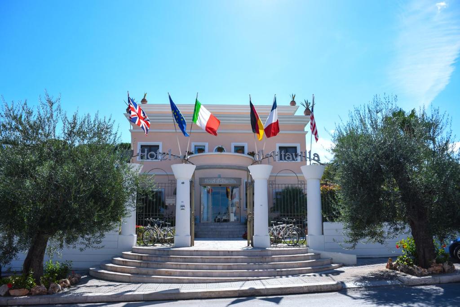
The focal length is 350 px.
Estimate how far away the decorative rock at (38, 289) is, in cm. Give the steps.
Endpoints: (30, 291), (47, 289)
True span: about 39.1 cm
Apparent span = sqrt((47 - 30)^2 + (291 - 289)^2) = 17 px
Distance = focal length * true span / apparent span = 350 * 39.1 / 17 = 805.0 cm
